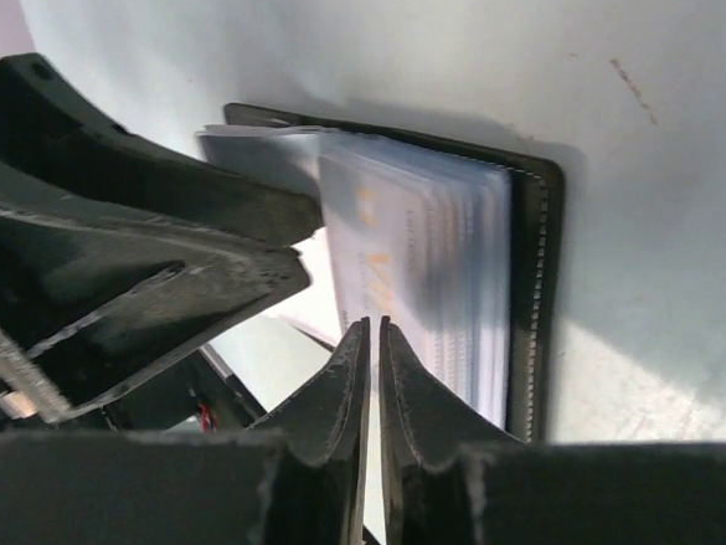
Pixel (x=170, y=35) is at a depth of 25.8 cm.
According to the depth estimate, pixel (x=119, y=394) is 16.6 cm from the camera.
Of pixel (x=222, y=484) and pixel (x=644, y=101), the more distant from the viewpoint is pixel (x=644, y=101).
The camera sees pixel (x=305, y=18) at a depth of 17.3 cm.
